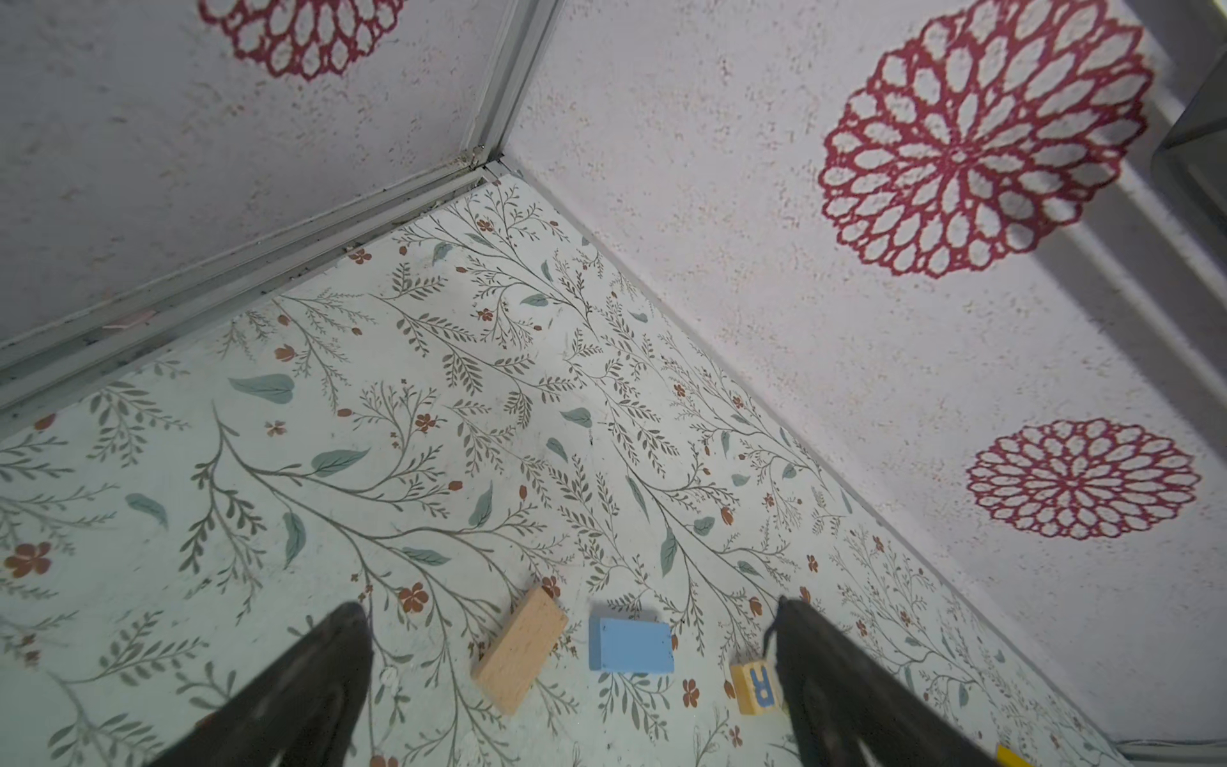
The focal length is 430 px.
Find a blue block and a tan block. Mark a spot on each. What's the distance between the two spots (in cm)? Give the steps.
Blue block: pixel (628, 645), depth: about 29.0 cm
Tan block: pixel (505, 675), depth: about 24.6 cm
Gap in the image plane: about 7.6 cm
Depth gap = 29.0 - 24.6 = 4.4 cm
Straight-line distance = sqrt(gap in the image plane^2 + depth gap^2) = sqrt(7.6^2 + 4.4^2) = 8.8 cm
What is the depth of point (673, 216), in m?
0.505
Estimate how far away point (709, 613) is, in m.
0.353
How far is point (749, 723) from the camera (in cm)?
32.5
